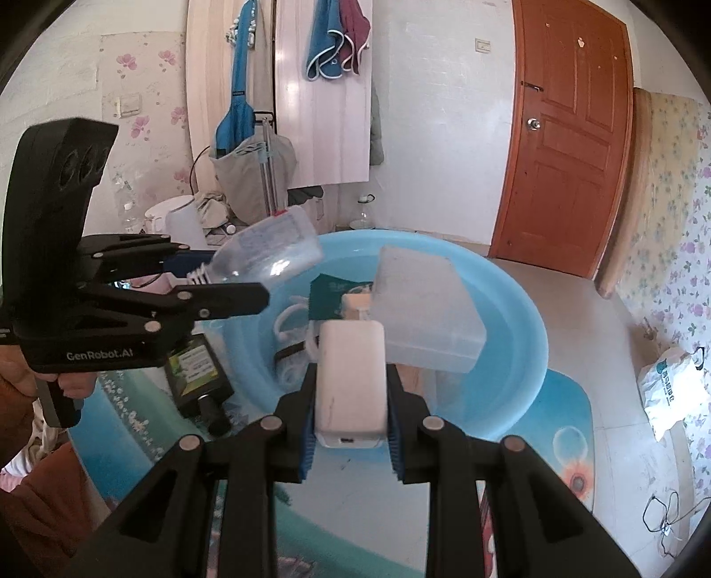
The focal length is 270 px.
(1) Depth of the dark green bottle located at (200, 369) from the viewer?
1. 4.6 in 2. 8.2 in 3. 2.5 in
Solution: 2.
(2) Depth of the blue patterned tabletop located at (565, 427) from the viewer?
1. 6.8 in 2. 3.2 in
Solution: 1.
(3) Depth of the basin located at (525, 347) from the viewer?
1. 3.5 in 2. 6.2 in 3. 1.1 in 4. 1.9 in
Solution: 2.
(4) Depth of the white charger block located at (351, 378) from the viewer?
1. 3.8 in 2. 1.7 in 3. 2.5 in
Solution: 1.
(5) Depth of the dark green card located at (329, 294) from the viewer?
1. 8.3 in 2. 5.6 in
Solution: 1.
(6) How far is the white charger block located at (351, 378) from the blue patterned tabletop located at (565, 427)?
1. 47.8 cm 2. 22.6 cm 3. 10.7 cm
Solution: 2.
